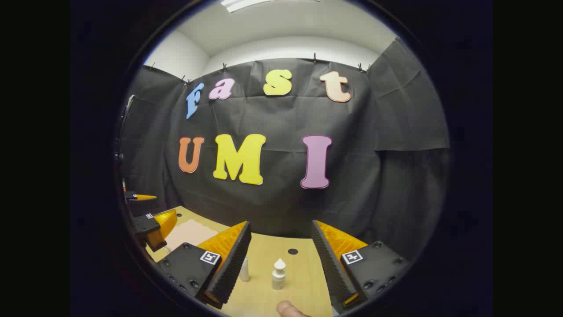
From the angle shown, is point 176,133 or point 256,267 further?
point 176,133

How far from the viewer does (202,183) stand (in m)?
0.890

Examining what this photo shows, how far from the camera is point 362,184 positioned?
71.3 cm

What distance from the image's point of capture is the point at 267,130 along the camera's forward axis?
0.773m

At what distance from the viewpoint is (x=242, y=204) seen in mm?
820

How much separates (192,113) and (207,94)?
21.4cm

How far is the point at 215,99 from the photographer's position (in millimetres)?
861

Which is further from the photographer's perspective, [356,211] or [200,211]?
[200,211]

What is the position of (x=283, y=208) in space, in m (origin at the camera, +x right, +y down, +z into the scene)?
(0.018, 0.234, 0.779)

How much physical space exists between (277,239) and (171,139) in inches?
49.47

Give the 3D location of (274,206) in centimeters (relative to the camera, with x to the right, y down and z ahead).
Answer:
(-2.8, 21.8, 78.4)

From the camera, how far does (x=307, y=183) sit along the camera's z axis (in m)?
0.742

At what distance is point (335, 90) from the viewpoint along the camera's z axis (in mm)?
706

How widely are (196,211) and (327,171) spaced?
0.976 meters

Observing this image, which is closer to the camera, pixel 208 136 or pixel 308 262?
pixel 308 262

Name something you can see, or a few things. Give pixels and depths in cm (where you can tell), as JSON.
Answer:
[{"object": "small white bottle", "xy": [278, 274], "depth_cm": 33.8}, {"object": "slim white tube", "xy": [244, 269]}]

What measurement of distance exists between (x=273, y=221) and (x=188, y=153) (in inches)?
31.92

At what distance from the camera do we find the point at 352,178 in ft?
2.368
